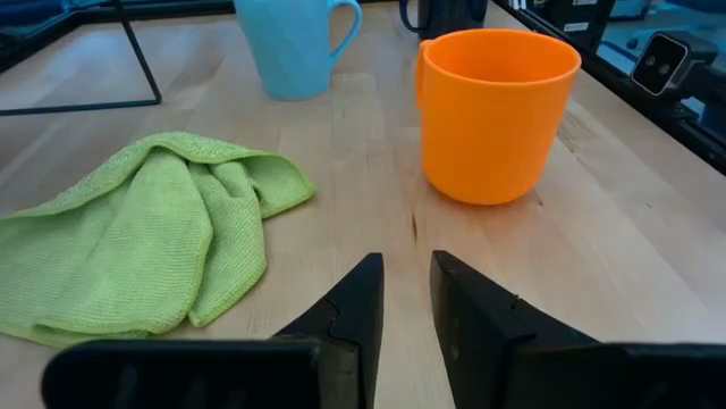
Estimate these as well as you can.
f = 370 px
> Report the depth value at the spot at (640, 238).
Depth: 22.0 centimetres.
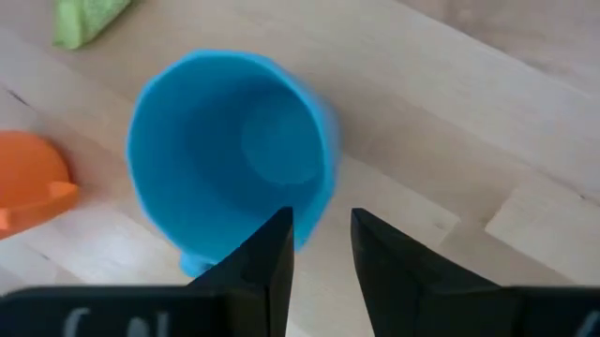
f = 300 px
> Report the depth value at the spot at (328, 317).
Depth: 23.0 centimetres.
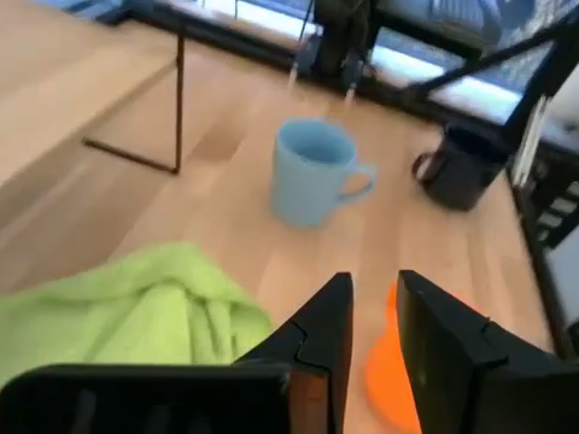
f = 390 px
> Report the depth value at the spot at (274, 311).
Depth: 36.9 centimetres.
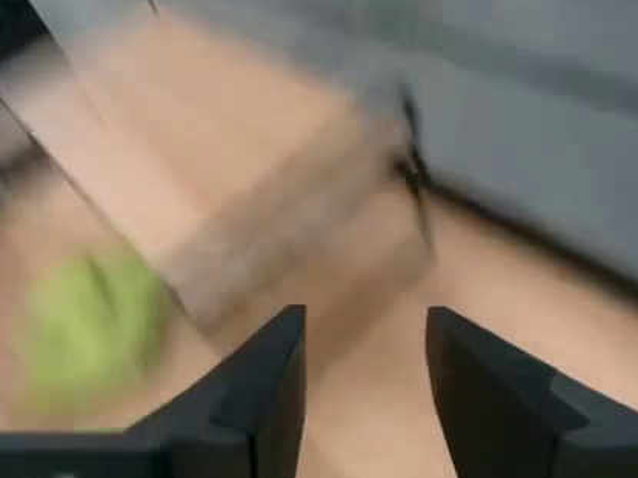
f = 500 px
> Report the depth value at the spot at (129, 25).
Depth: 44.6 centimetres.
